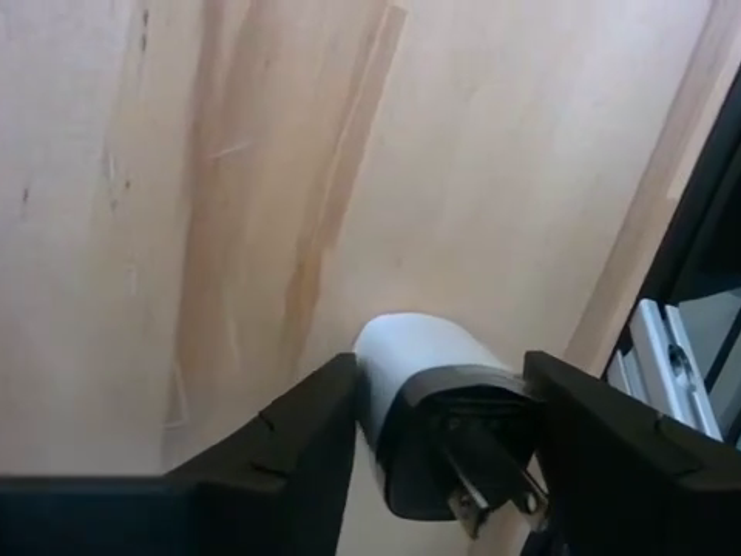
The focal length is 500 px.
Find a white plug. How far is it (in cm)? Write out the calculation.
Location: (433, 410)
Endpoints: (365, 433), (538, 413)
Size in the image = sqrt((538 - 365)^2 + (433 - 413)^2) = 174 px
Physical size ≈ 3.3 cm
Depth = focal length * physical size / size in the image = 500 * 3.3 / 174 = 9.5 cm
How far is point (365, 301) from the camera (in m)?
0.114
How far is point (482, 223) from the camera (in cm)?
11.9
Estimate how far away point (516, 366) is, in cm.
14.2
